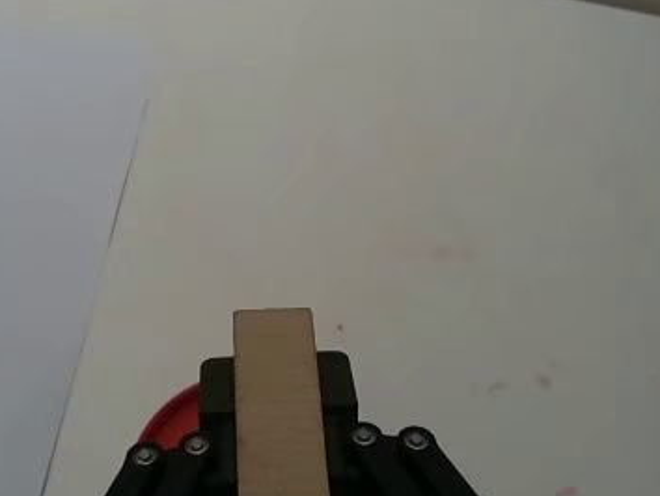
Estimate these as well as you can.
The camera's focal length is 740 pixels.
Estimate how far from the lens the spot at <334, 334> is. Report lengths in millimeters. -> Its depth is about 234 millimeters.
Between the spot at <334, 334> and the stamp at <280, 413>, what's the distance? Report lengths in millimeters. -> My estimate is 88 millimeters.
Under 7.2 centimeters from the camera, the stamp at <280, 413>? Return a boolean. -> false
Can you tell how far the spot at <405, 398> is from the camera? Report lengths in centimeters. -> The camera is 23 centimeters from the spot at <405, 398>.
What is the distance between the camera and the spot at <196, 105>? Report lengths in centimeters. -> Somewhere near 27 centimeters.
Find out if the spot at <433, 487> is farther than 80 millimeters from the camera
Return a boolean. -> true
